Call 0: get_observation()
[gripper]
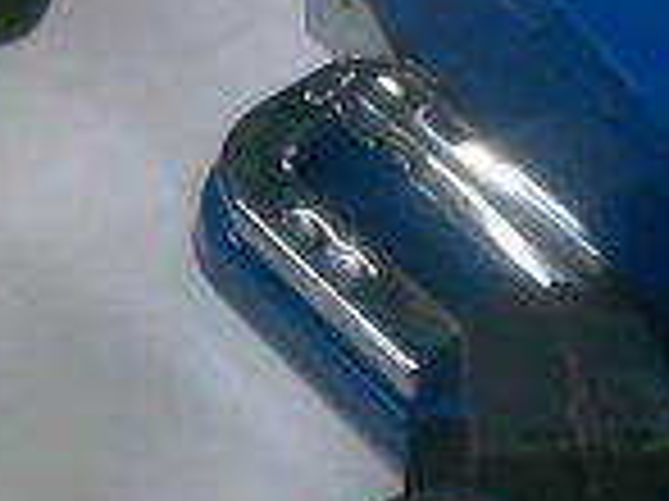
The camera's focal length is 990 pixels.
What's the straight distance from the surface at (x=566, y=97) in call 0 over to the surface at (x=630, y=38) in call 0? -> 0.3 in.
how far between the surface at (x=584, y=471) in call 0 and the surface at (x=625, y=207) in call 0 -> 1.3 in.
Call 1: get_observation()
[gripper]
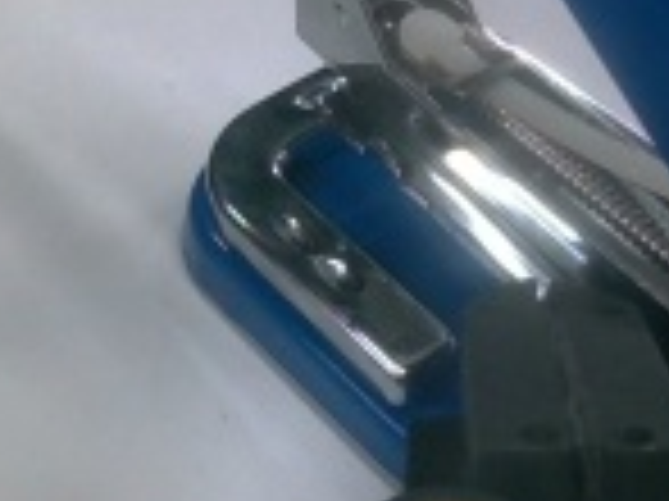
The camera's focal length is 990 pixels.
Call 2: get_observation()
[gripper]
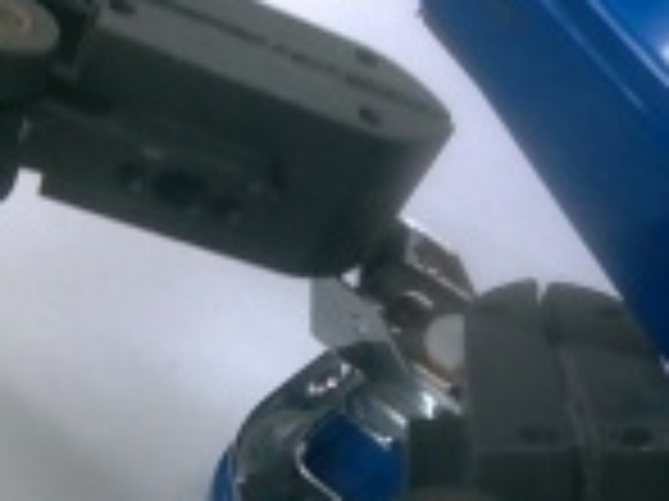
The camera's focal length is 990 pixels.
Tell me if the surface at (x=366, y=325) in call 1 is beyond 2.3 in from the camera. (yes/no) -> Yes.
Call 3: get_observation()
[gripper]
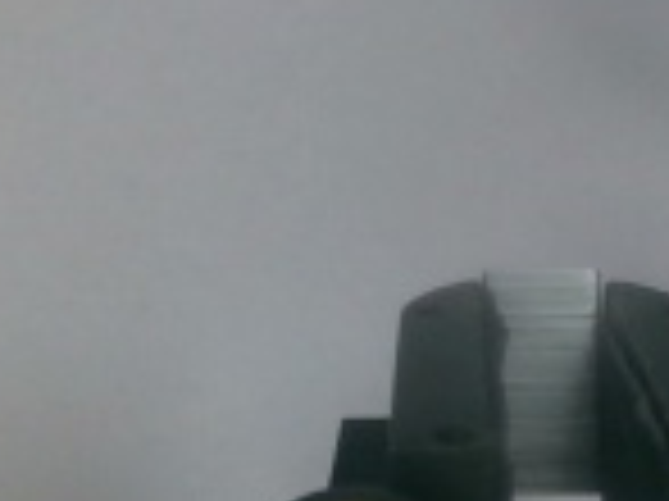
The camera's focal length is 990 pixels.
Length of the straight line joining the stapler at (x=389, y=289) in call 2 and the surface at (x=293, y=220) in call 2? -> 0.5 in.
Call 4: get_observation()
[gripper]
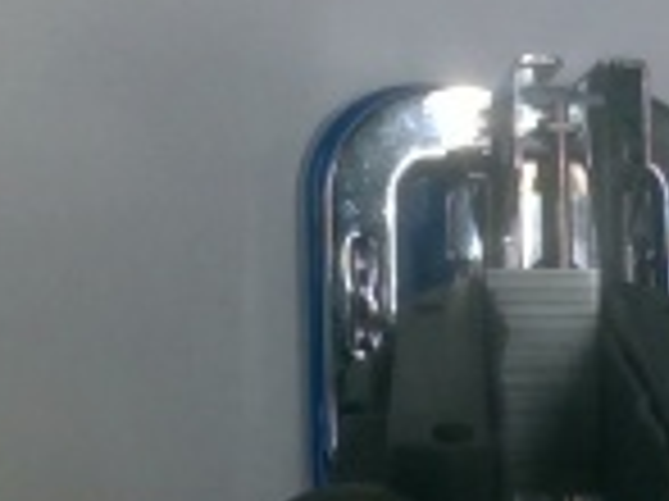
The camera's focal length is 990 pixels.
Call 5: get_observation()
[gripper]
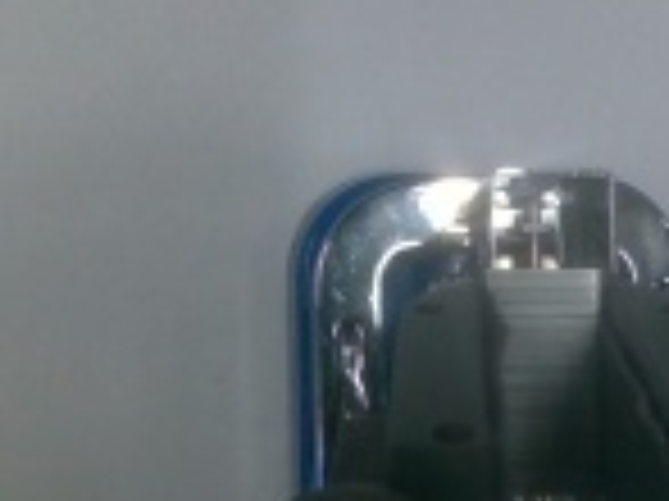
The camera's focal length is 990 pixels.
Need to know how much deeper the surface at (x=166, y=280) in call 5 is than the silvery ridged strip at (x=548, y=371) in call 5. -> 2.3 in.
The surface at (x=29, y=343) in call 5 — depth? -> 5.8 in.
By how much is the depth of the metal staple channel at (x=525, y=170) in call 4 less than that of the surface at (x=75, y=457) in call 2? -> 2.5 in.
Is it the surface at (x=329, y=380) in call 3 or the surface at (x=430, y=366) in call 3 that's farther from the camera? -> The surface at (x=329, y=380) in call 3.
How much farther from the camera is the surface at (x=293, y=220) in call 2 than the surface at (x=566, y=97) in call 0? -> 0.9 in.
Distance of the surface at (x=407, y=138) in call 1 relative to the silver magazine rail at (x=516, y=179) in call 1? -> 0.8 in.
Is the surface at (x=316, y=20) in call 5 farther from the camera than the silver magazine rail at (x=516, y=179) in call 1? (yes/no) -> Yes.
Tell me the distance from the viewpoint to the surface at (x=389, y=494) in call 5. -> 2.8 in.
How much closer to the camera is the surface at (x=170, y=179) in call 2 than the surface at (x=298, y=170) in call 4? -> 1.3 in.
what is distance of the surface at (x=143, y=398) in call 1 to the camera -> 5.0 in.
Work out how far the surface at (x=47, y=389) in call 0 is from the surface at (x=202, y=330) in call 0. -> 0.8 in.
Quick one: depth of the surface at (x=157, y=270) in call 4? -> 5.5 in.
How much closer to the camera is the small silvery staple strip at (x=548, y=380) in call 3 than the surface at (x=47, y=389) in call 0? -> 1.6 in.
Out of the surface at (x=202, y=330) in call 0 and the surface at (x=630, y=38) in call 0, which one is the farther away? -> The surface at (x=202, y=330) in call 0.
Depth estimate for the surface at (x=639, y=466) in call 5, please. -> 3.0 in.
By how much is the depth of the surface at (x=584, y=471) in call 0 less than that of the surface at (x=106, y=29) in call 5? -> 3.5 in.
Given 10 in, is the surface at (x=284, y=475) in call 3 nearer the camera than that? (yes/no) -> Yes.
